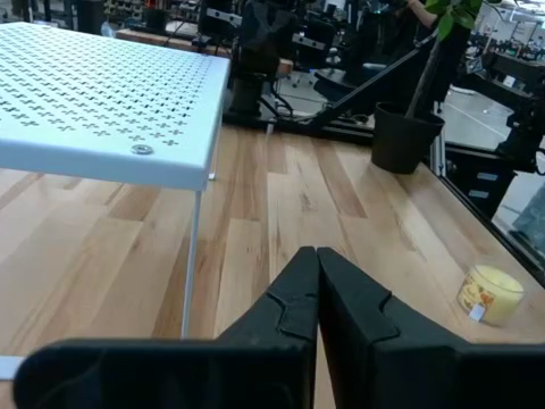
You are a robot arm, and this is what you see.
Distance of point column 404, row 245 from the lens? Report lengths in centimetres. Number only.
43.3
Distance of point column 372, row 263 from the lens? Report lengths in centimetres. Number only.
39.3
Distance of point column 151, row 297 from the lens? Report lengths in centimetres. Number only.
30.3
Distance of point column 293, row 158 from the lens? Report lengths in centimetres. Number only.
61.5
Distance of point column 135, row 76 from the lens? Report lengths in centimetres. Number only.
29.6
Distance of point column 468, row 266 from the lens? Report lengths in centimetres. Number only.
41.7
